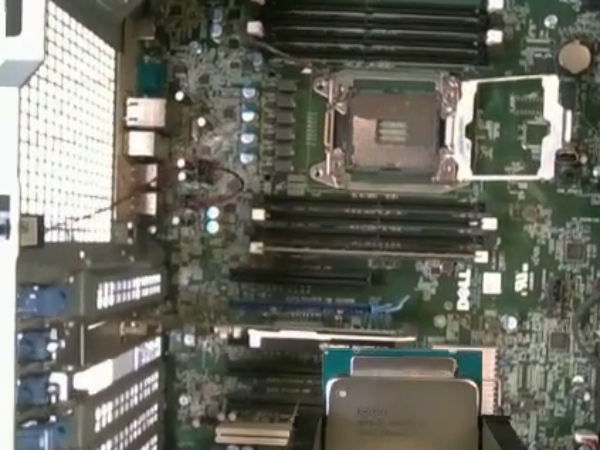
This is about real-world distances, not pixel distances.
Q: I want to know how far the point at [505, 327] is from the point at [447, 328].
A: 3.8 centimeters.
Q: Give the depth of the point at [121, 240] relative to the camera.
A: 34.7 centimeters.
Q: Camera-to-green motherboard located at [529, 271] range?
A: 35.2 centimeters.
